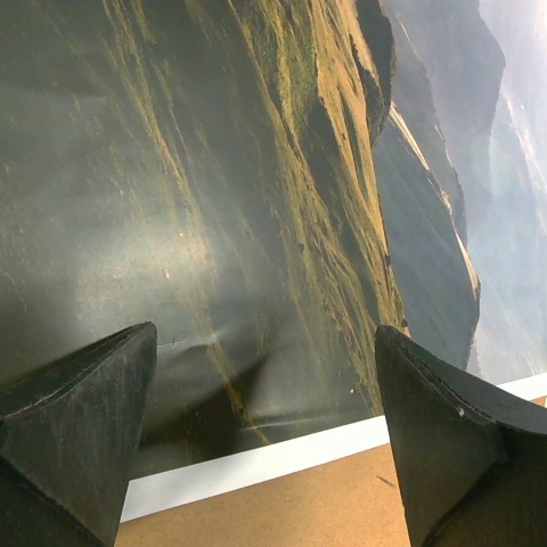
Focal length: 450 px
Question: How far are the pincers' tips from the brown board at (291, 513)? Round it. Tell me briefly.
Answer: Measured from the fingertips, the brown board at (291, 513) is 0.08 m away.

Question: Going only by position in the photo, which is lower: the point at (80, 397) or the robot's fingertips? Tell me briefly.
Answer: In the photo, the point at (80, 397) appears lower than the robot's fingertips.

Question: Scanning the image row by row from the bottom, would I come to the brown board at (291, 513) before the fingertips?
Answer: Yes.

